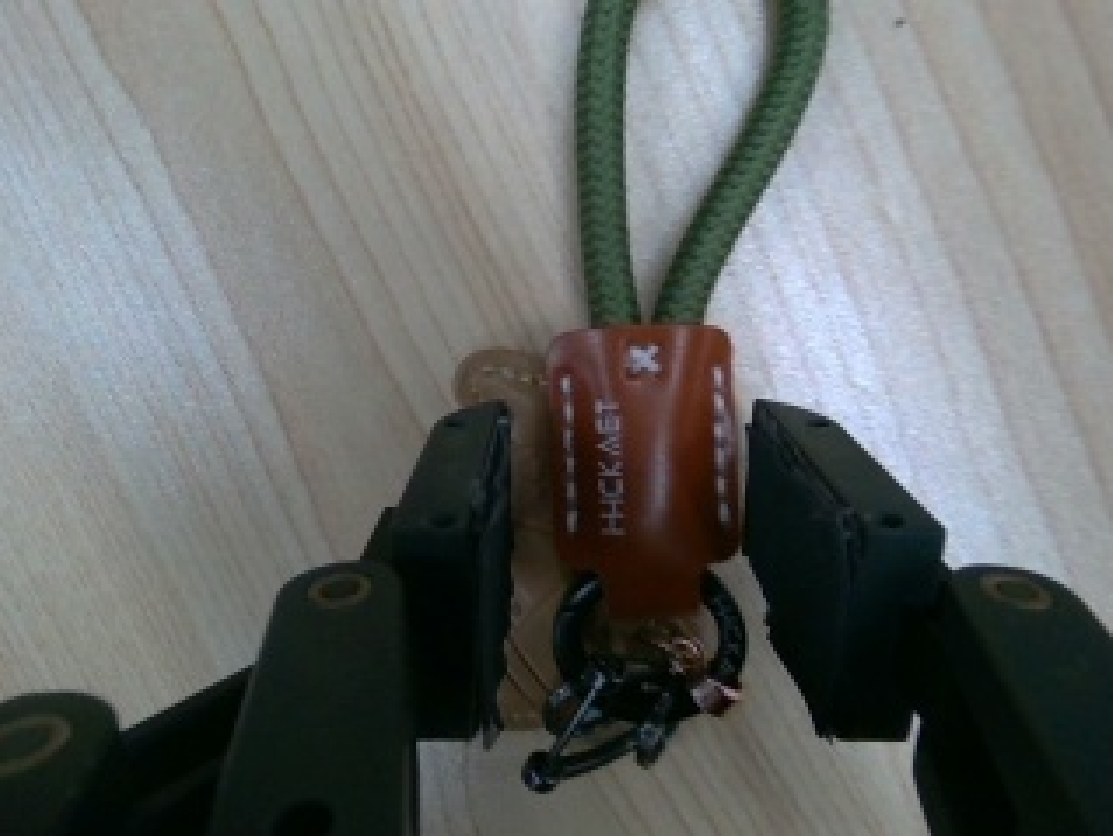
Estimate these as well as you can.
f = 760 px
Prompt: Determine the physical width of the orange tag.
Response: The orange tag is roughly 21 millimetres across.

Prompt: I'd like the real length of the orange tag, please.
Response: Measured end to end, the orange tag is approximately 33 millimetres.

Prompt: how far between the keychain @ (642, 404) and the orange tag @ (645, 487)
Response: The segment joining the keychain @ (642, 404) and the orange tag @ (645, 487) has a length of 9 millimetres.

